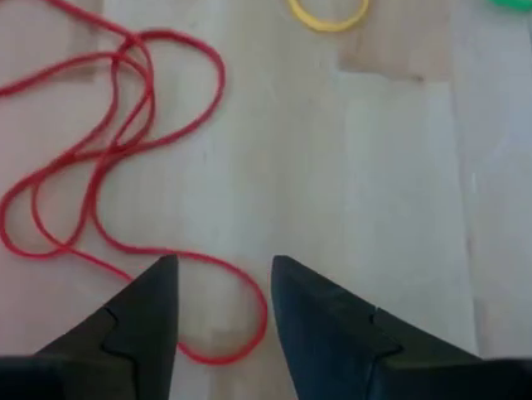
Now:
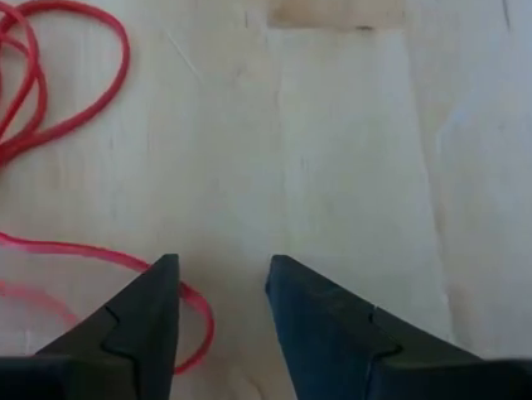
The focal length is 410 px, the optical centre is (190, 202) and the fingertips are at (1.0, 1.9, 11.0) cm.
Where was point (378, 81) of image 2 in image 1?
[426, 123]
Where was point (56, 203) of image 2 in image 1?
[156, 202]
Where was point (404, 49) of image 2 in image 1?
[448, 100]
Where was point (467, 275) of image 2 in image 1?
[489, 292]
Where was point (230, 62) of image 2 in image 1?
[304, 95]
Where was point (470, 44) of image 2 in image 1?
[504, 101]
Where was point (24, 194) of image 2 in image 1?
[131, 191]
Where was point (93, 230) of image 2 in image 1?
[185, 229]
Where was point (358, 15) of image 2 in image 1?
[413, 67]
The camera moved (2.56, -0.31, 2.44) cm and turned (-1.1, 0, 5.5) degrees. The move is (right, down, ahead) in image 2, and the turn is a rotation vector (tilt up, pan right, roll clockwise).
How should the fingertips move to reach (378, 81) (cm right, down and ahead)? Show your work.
In image 1: (426, 123)
Lens distortion: small
Corrected for the turn = (426, 123) rotated by (1.1, 0, -5.5) degrees = (418, 92)
Parallax in x = 418 - 378 = 40 px
Pixels from centre = 418 - 190 = 228 px
Depth = (focal length * move right - pixels from centre * move ahead) / parallax = (410 * 2.56 - 228 * 2.44) / 40 = (1049.6 - 556.32) / 40 = 493.28 / 40 = 12.3 cm
Right of the camera = (x - centre x) * depth / focal length = (378 - 190) * 12.3 / 410 = 5.6 cm
Down from the camera = (y - centre y) * depth / focal length = (81 - 202) * 12.3 / 410 = -3.6 cm
From the fingertips = (right, down, depth) - fingertips = (5.6, -3.6, 12.3) - (1.0, 1.9, 11.0) = (4.6, -5.5, 1.3) cm
Between the fingers? no
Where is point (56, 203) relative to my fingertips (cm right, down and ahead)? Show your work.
In image 1: (156, 202)
Lens distortion: small
Corrected for the turn = (156, 202) rotated by (1.1, 0, -5.5) degrees = (156, 197)
Parallax in x = 156 - 56 = 100 px
Pixels from centre = 156 - 190 = -34 px
Depth = (focal length * move right - pixels from centre * move ahead) / parallax = (410 * 2.56 - (-34) * 2.44) / 100 = (1049.6 - (-82.96)) / 100 = 1132.56 / 100 = 11.3 cm
Right of the camera = (x - centre x) * depth / focal length = (56 - 190) * 11.3 / 410 = -3.7 cm
Down from the camera = (y - centre y) * depth / focal length = (203 - 202) * 11.3 / 410 = 0.0 cm
From the fingertips = (right, down, depth) - fingertips = (-3.7, 0.0, 11.3) - (1.0, 1.9, 11.0) = (-4.7, -1.9, 0.3) cm
Between the fingers? maybe
